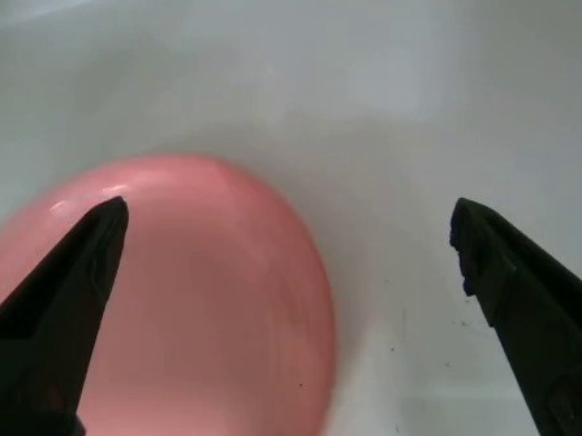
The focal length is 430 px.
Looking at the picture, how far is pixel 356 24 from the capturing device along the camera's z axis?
0.244 meters

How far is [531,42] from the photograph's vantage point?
202 millimetres

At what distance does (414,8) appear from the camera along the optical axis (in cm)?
23.7

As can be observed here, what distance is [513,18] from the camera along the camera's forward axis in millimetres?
214

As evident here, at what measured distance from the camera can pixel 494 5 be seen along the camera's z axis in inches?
8.77

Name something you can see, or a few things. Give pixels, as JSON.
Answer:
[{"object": "plate", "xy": [173, 326]}]

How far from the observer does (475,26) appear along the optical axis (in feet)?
0.712
